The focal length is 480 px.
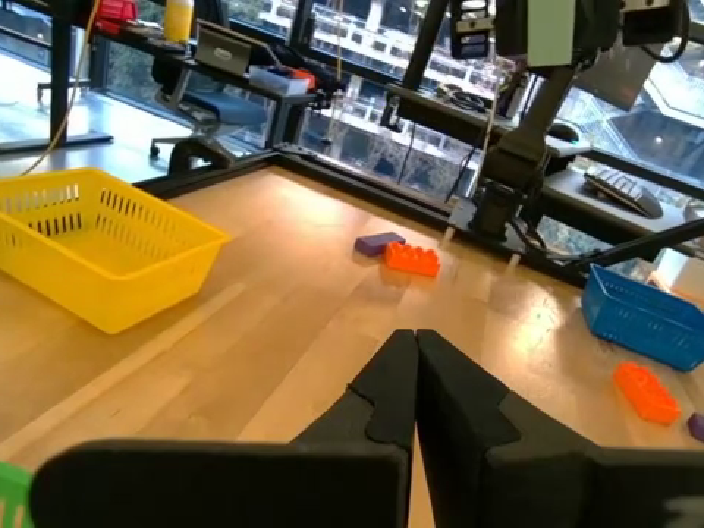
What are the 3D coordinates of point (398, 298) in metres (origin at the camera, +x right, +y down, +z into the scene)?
(0.052, 0.038, 0.523)

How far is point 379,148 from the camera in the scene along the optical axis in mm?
3461

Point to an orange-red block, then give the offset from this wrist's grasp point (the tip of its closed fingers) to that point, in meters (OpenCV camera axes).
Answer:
(409,260), offset (0.058, -0.025, 0.482)

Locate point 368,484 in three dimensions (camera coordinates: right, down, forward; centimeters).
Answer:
(0.1, 1.6, 3.5)

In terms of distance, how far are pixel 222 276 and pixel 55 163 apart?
2734 millimetres

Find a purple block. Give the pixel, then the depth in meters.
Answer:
(377, 244), 0.605 meters

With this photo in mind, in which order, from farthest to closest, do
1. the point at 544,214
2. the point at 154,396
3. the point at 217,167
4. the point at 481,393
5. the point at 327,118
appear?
the point at 327,118 > the point at 544,214 > the point at 217,167 > the point at 154,396 > the point at 481,393

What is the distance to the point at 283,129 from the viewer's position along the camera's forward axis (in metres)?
2.434

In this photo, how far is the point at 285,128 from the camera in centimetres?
243.3

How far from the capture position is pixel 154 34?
222.0 centimetres

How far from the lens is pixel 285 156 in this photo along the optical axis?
819 mm

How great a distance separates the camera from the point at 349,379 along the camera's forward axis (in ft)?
1.242

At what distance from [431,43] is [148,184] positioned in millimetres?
943

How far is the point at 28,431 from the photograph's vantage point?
0.259 m

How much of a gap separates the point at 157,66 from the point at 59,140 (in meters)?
0.760

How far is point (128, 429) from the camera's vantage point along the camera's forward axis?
0.279m

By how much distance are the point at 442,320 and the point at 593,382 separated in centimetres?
17.3

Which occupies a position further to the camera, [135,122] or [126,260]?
[135,122]

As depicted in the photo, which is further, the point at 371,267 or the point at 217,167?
the point at 217,167
